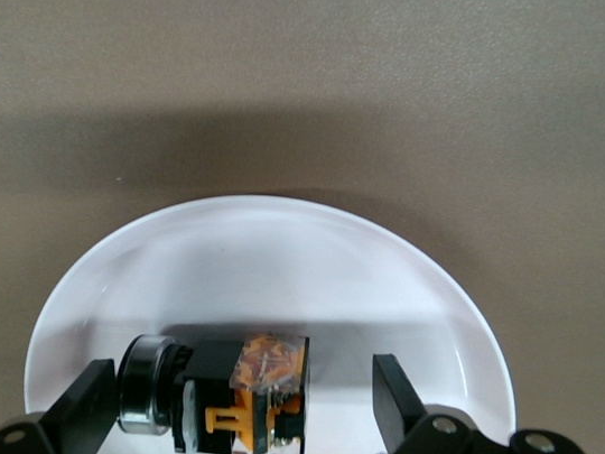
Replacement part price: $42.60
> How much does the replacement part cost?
$42.60
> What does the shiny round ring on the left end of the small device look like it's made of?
It looks like it is made of silvery metal.
> gap between jaw tips and the point located at (238, 395) in mm? Digits only.
20
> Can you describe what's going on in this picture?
A round, shallow white dish sits on a plain brownish surface. A small device with black, orange and silver parts lies over the dish near the bottom of the view. Dark gripper fingers reach in from the lower left and lower right.
> Tell me how far the end effector's fingertips are from the small white plate located at (249, 261). In mm, please. Digits only.
39
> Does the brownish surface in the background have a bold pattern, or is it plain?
Plain, with a fine grain
